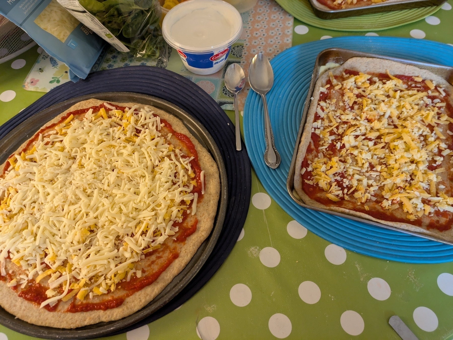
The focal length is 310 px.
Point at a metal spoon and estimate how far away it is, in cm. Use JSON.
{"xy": [262, 88], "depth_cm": 51.4}
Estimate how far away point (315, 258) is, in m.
0.418
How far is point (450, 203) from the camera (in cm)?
41.0
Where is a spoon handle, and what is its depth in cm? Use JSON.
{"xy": [269, 138], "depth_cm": 47.2}
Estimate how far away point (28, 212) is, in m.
0.422
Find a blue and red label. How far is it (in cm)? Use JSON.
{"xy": [205, 58], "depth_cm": 51.7}
